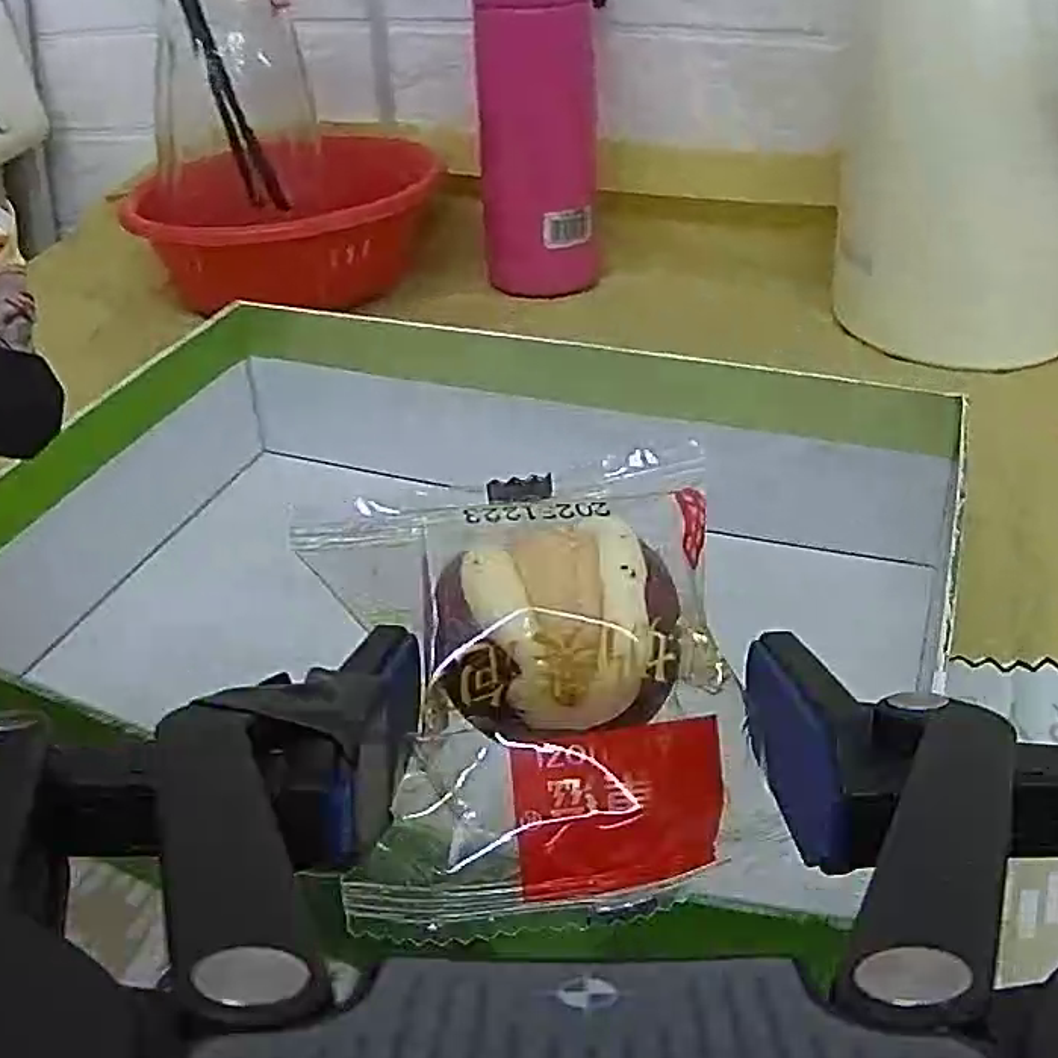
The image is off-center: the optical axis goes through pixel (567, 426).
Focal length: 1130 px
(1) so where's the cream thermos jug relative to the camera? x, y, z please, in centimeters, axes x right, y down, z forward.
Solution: [18.7, -16.3, 46.0]
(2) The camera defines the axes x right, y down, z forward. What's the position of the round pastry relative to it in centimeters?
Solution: [-0.3, 2.9, 13.2]
